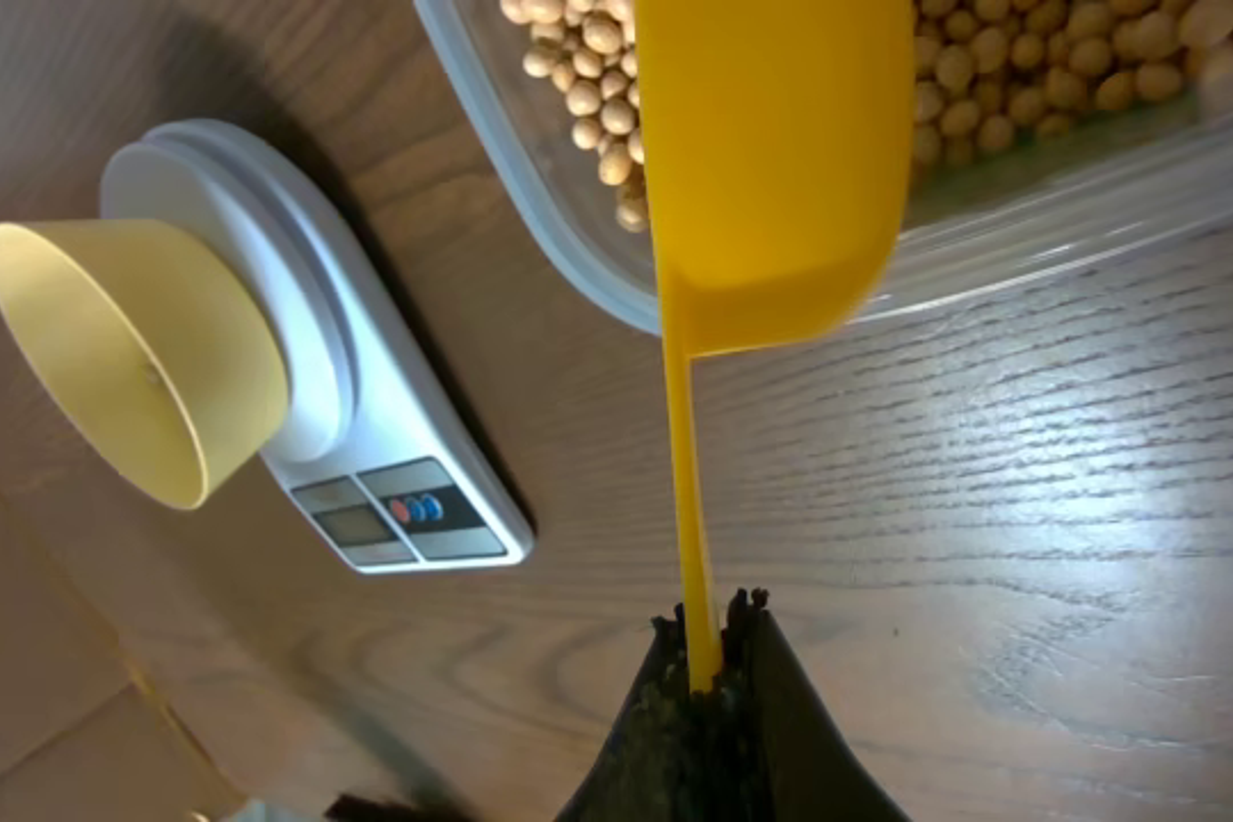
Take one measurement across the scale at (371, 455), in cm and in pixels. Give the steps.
Physical size ≈ 21.5 cm
Edge pixels: (161, 126), (453, 568)
Size in pixels = √((453 - 161)² + (568 - 126)²) = 530 px
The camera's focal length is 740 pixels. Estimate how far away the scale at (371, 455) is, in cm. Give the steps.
Distance from the camera = focal length · physical size / size in pixels = 740 · 21.5 / 530 = 30.0 cm
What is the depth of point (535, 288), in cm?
25.9
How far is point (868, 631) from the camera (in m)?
0.257
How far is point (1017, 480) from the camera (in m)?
0.203
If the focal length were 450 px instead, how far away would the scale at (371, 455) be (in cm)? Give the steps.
Distance from the camera = focal length · physical size / size in pixels = 450 · 21.5 / 530 = 18.3 cm
